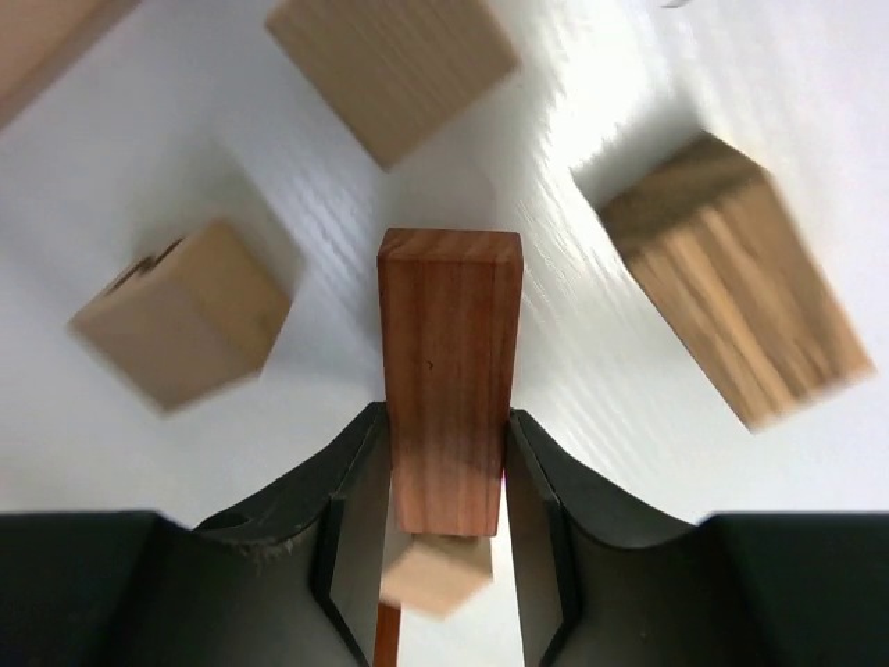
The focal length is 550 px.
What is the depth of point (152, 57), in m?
0.111
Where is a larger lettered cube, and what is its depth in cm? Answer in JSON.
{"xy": [702, 232], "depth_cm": 10.3}
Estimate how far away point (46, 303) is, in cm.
14.4
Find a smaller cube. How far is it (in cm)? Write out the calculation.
Position in the image: (189, 320)
Endpoints: (127, 373), (260, 264)
Apparent size = √((260 − 127)² + (373 − 264)²) = 172 px
Actual size ≈ 3.9 cm
Distance = focal length × actual size / apparent size = 550 × 3.9 / 172 = 12.5 cm
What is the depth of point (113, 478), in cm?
18.2
